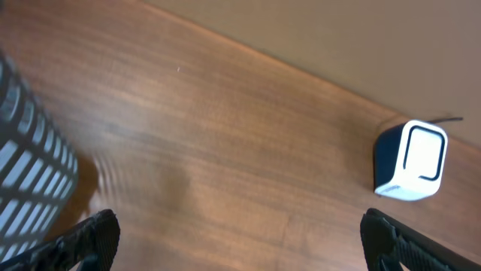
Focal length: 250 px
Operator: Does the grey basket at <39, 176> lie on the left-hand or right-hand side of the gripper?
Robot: left
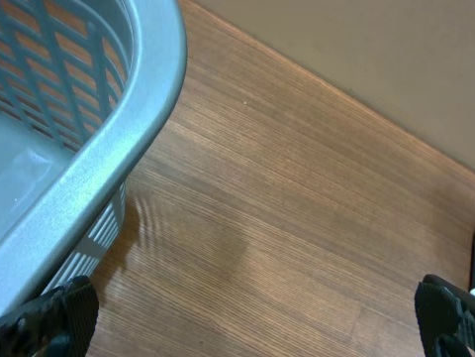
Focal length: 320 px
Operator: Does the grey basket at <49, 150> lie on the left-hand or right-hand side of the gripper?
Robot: left
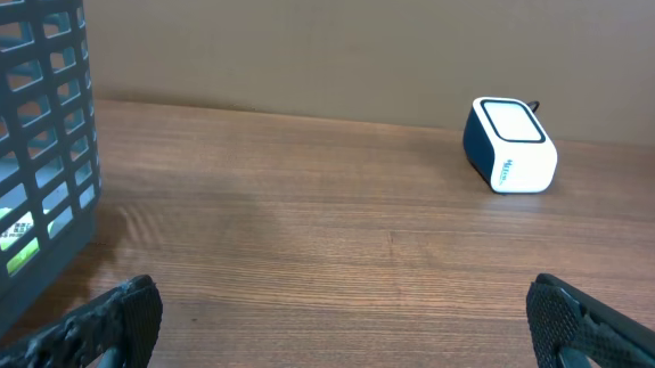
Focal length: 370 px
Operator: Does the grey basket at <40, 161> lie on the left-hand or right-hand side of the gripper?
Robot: left
